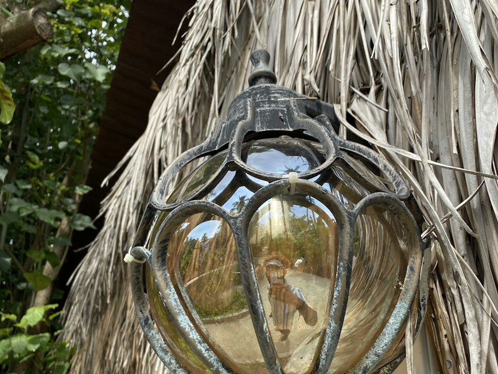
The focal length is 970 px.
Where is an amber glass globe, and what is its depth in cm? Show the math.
Position in the image: (279, 262)
Opposite edges: (155, 322), (389, 212)
Size in the image = √((389 - 155)² + (322 - 212)²) = 259 px
Actual size ≈ 22.7 cm
Distance = focal length × actual size / size in the image = 970 × 22.7 / 259 = 85.0 cm
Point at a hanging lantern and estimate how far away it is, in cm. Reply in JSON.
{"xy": [279, 269], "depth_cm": 82.7}
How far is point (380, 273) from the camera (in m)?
0.879
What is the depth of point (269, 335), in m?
0.815
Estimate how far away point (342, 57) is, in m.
1.133
